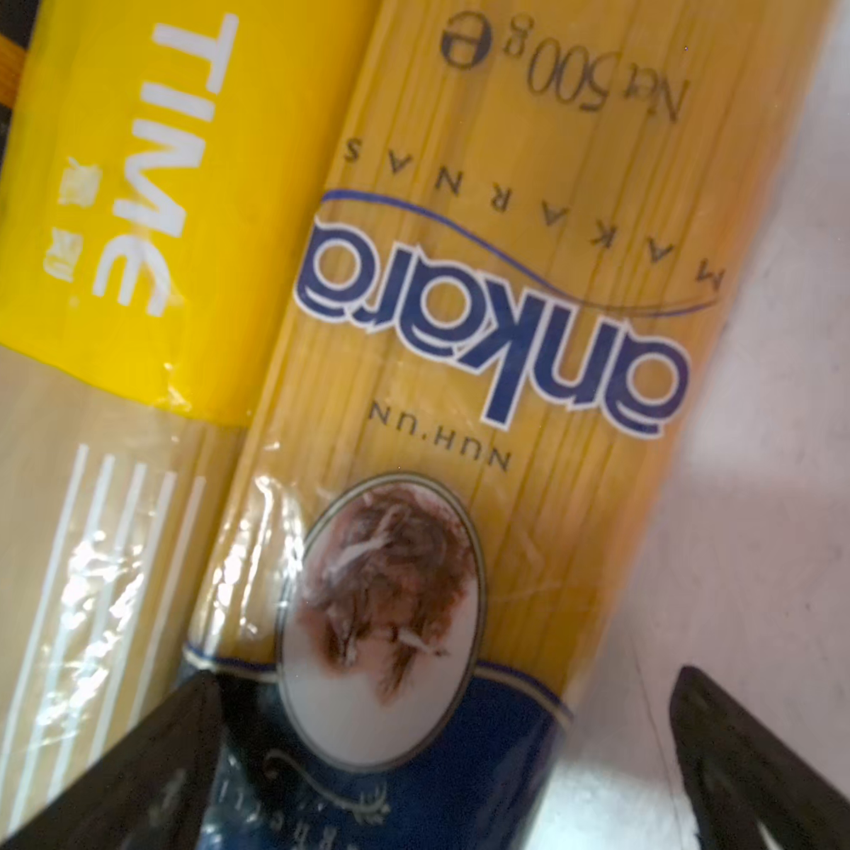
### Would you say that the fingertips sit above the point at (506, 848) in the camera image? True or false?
True

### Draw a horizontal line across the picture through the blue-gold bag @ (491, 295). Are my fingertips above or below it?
Below

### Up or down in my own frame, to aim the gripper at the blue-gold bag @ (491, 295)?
Up

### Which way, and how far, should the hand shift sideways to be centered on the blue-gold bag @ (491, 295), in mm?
11 mm right

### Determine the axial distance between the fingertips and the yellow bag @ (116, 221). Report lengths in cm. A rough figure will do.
Approx. 4 cm

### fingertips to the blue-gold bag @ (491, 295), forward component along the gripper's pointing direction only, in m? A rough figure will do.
Approx. 0.03 m

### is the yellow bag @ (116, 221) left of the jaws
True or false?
True

